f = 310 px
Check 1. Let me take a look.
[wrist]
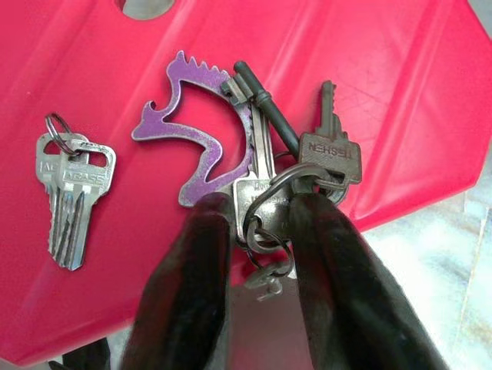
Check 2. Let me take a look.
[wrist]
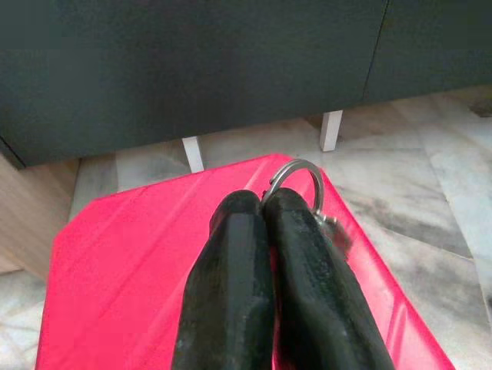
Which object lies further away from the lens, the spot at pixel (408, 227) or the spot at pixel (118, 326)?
the spot at pixel (408, 227)
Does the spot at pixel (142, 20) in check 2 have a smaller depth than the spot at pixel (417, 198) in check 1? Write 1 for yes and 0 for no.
0
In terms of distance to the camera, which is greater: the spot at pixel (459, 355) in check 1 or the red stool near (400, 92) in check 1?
the spot at pixel (459, 355) in check 1
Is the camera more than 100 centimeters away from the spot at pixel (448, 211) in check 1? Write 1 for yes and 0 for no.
0
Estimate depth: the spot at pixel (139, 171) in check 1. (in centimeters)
11.2 centimeters
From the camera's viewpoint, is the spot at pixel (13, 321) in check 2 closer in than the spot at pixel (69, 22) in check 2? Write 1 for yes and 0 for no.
0
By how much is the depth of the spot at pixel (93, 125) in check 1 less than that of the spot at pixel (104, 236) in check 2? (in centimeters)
14.9 centimeters
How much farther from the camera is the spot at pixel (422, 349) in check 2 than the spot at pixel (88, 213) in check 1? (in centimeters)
9.0 centimeters
